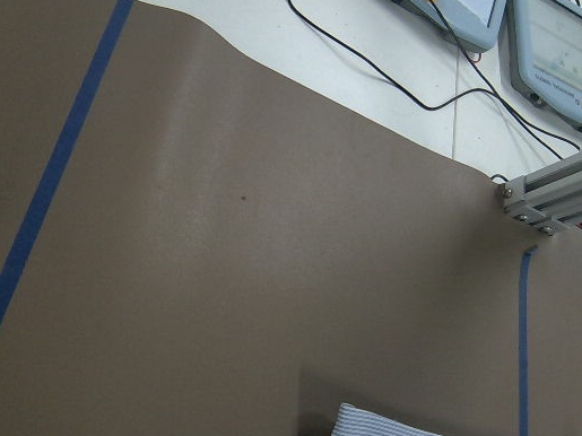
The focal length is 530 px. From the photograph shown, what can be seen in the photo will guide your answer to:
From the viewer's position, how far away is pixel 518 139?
2.405 ft

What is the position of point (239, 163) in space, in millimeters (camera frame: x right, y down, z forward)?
(-37, -39, 374)

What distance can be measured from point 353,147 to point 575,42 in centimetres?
59.8

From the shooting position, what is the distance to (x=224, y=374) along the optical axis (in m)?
0.320

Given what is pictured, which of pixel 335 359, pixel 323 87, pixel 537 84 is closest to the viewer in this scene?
pixel 335 359

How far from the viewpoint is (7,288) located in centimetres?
27.5

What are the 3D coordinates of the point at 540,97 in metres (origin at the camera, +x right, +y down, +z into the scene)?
(0.348, -0.168, 0.752)

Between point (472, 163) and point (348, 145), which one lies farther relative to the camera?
point (472, 163)

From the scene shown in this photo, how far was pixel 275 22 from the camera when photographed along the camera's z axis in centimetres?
58.1

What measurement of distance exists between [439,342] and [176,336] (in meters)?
0.211

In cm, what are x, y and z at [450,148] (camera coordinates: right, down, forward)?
(19.7, -8.6, 66.1)

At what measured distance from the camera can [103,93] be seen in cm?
33.8

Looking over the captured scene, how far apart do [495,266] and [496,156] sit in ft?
0.895

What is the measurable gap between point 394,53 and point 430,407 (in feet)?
1.442

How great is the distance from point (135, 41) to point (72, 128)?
0.271 ft

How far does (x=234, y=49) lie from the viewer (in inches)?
15.81

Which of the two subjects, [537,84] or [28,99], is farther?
[537,84]

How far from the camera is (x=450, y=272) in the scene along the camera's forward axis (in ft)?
1.452

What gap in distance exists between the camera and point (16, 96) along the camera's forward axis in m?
0.309

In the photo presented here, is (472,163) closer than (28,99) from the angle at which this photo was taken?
No

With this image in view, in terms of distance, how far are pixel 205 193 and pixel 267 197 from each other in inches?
1.86

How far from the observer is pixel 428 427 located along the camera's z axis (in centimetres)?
38.4

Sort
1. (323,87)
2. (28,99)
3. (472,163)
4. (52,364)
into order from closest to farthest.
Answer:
(52,364) → (28,99) → (323,87) → (472,163)
